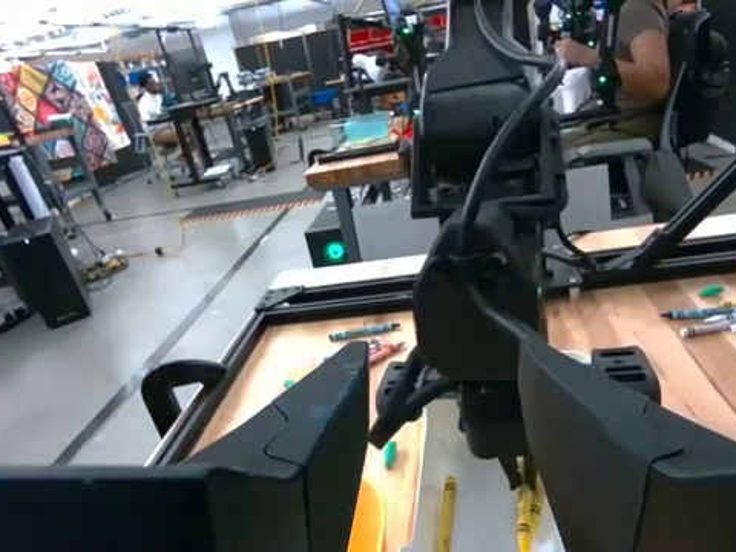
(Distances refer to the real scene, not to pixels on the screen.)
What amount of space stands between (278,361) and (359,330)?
0.108 m

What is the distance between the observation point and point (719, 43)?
165.2 centimetres

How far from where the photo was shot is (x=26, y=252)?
3.063m

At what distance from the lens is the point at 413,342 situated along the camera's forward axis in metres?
0.599

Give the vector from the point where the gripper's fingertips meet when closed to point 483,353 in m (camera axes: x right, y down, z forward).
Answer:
(0.035, 0.015, 0.116)

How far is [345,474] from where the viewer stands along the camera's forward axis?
0.077 metres

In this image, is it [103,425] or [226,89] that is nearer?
[103,425]

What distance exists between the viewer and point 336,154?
179.5cm

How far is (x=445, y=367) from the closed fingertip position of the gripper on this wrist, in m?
0.129

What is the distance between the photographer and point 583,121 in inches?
65.78

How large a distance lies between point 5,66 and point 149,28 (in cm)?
129.7

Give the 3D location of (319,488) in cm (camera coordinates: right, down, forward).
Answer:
(-0.6, 2.6, 6.2)

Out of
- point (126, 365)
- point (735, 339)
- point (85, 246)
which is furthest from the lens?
point (85, 246)

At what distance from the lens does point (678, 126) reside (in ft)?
5.741

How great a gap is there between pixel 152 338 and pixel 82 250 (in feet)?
6.044

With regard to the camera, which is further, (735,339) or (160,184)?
(160,184)

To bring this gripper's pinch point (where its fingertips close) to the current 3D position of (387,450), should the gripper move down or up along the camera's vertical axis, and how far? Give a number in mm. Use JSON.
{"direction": "down", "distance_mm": 137}

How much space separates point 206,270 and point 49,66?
3.085 m

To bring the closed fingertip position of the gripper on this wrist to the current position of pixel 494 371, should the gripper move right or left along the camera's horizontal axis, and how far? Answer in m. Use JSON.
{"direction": "right", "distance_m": 0.041}

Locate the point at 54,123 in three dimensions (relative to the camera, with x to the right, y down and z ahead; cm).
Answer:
(-298.2, -145.8, 494.0)

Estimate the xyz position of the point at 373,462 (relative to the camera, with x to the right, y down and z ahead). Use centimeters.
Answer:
(0.6, 16.5, 43.9)

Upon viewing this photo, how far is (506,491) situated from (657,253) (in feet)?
1.265

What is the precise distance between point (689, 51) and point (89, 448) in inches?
103.89

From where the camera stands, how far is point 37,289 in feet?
10.280

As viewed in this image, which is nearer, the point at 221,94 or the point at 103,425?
the point at 103,425

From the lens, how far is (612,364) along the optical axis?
31.2 centimetres

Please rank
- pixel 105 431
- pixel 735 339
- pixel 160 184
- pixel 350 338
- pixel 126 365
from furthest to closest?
pixel 160 184 → pixel 126 365 → pixel 105 431 → pixel 350 338 → pixel 735 339
